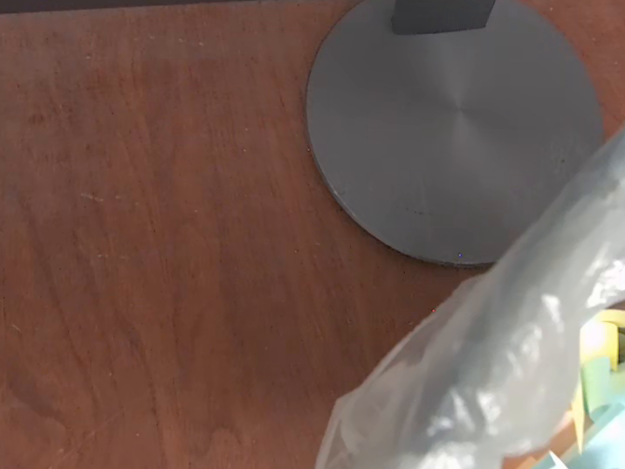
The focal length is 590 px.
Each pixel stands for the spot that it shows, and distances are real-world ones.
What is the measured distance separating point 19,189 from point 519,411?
1.127 feet

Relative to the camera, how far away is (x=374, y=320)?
0.335m

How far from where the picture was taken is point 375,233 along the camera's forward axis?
33.7 centimetres

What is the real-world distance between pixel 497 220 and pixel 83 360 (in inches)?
9.33

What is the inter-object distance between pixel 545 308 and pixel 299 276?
26.4 centimetres

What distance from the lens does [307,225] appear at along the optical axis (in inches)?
13.87

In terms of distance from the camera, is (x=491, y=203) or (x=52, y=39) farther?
(x=52, y=39)

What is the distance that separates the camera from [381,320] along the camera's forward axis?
1.101 feet

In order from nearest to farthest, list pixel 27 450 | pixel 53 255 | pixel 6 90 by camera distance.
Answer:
pixel 27 450
pixel 53 255
pixel 6 90

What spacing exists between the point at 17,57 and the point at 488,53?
28.6 centimetres

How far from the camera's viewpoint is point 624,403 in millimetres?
181

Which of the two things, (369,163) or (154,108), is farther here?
(154,108)

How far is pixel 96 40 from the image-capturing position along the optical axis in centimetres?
39.2

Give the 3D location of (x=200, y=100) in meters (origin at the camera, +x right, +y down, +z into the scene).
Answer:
(-0.065, -0.077, 0.377)

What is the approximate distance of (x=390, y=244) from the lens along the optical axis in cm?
33.5

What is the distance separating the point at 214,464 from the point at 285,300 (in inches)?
3.38

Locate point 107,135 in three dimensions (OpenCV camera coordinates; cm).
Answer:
(-11.6, -5.4, 37.2)

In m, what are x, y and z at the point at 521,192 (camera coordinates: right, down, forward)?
(0.128, -0.023, 0.340)

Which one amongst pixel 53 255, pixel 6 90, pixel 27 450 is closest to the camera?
pixel 27 450

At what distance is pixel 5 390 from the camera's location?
33.2cm

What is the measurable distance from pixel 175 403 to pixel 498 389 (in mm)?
273

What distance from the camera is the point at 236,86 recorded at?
380mm

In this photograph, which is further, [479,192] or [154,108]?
[154,108]
